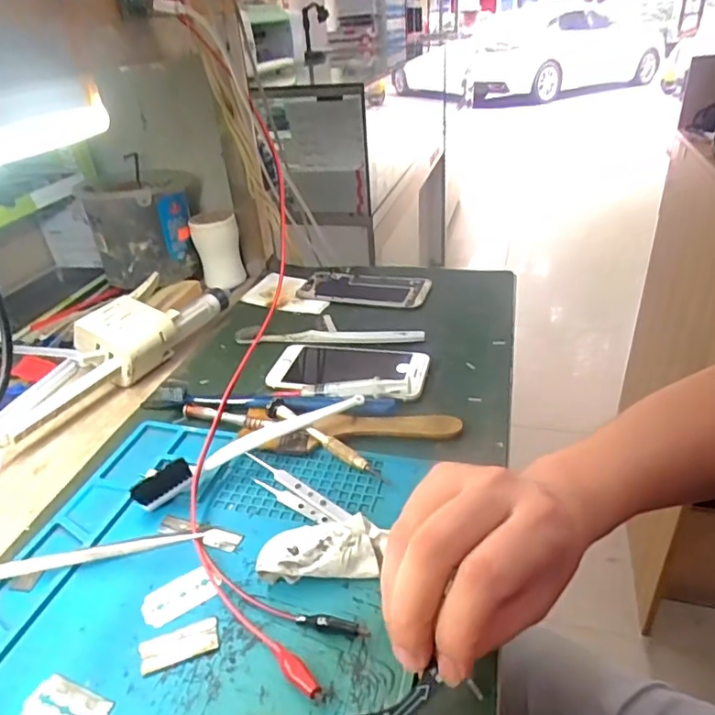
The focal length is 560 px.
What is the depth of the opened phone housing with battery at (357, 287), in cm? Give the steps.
Endpoints: (302, 285), (428, 294)
Physical size: about 14.7 cm
Size in the image = sqrt((428 - 302)^2 + (294 - 285)^2) = 126 px
Depth = focal length * physical size / size in the image = 560 * 14.7 / 126 = 65.3 cm
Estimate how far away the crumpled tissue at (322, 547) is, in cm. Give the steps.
Endpoints: (259, 551), (386, 546)
Physical size: about 7.3 cm
Size in the image = sqrt((386 - 259)^2 + (551 - 546)^2) = 127 px
Depth = focal length * physical size / size in the image = 560 * 7.3 / 127 = 32.2 cm
